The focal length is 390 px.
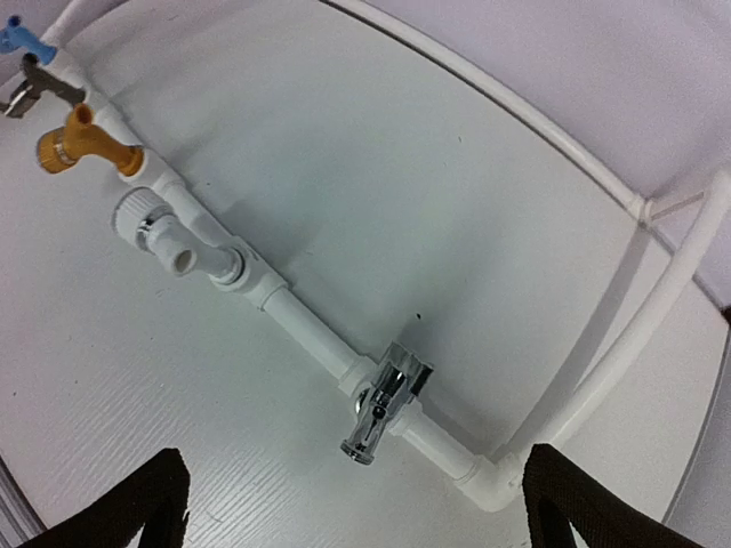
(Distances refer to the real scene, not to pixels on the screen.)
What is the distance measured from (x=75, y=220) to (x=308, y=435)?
0.324 meters

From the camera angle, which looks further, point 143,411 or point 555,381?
point 555,381

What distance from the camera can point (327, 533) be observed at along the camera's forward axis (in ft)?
0.870

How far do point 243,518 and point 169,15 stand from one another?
689 mm

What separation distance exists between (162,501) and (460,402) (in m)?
0.279

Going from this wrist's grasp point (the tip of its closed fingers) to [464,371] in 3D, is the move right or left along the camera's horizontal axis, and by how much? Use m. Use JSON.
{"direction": "right", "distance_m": 0.091}

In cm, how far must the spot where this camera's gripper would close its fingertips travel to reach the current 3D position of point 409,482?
22.9

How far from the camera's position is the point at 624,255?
393mm

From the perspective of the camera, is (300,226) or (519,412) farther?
(300,226)

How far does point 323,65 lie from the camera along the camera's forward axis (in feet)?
1.495

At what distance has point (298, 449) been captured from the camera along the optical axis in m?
0.290

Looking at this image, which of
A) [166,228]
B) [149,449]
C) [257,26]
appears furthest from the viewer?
[257,26]

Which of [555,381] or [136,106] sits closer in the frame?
[555,381]

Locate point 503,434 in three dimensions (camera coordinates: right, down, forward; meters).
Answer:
(0.127, 0.139, 0.308)

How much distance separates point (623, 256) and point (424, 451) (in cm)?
32.7

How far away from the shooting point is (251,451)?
0.285 m

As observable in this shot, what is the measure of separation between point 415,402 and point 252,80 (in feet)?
1.336

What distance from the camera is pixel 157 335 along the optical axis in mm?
311

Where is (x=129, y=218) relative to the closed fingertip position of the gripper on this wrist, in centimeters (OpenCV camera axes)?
(-14.3, -8.6, 12.1)

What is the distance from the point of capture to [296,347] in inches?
12.63

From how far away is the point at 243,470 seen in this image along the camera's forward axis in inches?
10.95

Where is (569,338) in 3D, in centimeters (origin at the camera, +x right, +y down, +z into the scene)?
(21.0, 6.3, 34.7)

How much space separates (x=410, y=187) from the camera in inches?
15.48

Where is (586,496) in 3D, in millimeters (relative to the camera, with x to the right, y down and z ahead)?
(49, 47, 65)

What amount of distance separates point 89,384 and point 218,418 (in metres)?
0.128

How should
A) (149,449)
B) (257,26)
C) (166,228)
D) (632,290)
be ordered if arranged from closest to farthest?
(166,228) < (149,449) < (632,290) < (257,26)

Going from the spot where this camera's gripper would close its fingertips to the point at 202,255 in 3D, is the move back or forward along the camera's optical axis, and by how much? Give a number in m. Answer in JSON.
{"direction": "forward", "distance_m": 0.148}
